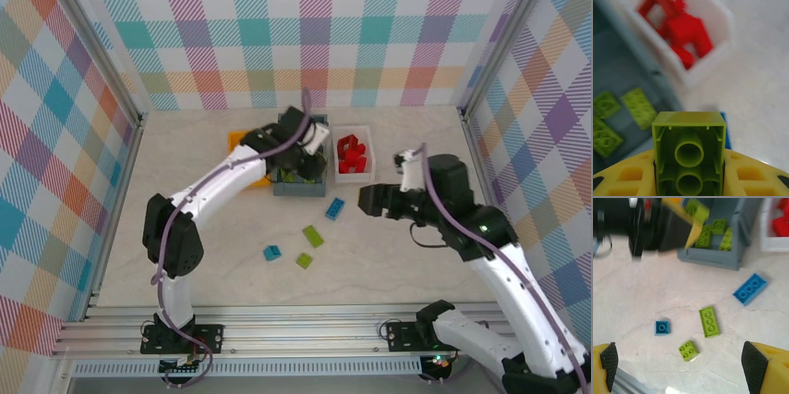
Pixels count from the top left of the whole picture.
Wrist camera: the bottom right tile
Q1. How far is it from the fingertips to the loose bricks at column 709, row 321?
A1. Around 0.311 meters.

